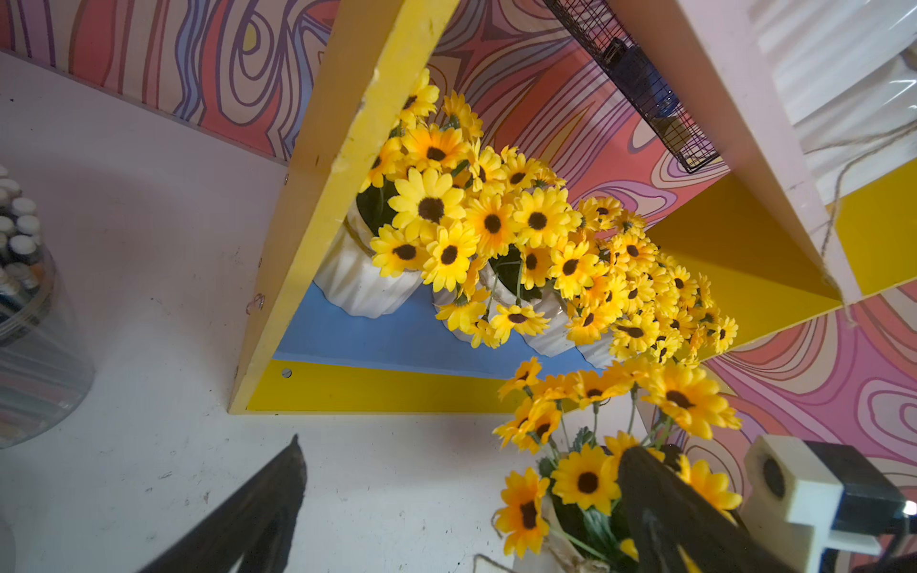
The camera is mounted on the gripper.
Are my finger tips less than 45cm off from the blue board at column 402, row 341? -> yes
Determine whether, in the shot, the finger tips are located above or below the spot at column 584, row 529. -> above
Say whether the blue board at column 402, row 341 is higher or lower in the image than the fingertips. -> higher
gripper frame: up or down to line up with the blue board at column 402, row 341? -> down
